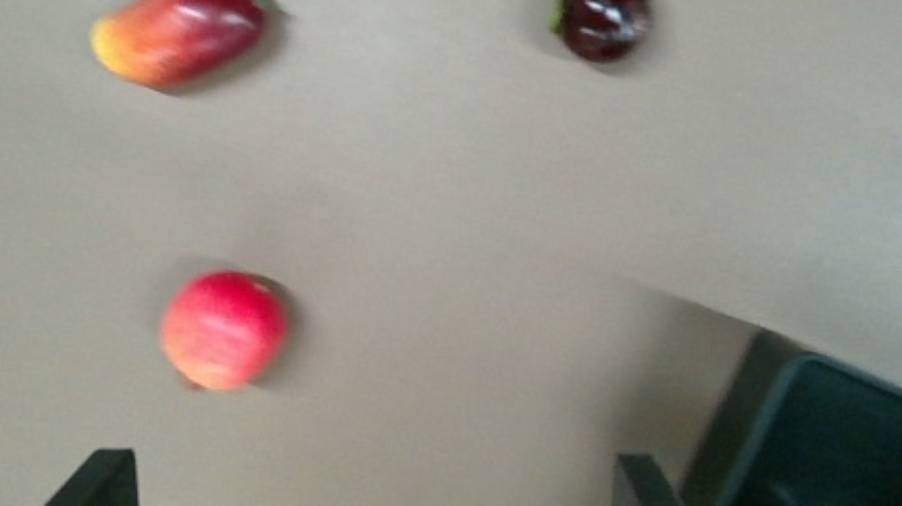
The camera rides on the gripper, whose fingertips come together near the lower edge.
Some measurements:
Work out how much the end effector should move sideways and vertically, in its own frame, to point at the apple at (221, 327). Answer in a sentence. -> It's 122mm to the left and 58mm down in the gripper's frame.
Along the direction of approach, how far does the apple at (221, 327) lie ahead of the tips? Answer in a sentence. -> It's 354mm.
